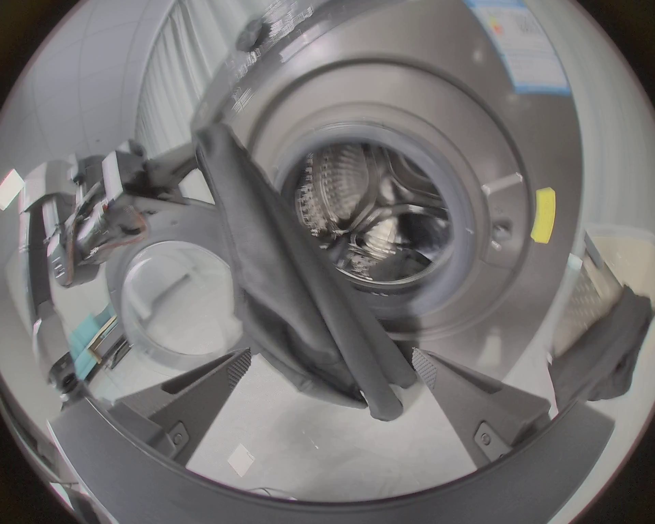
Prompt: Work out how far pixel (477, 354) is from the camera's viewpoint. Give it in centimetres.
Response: 24.1 centimetres

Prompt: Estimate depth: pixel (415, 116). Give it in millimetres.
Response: 132 millimetres

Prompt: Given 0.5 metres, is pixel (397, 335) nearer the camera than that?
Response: yes

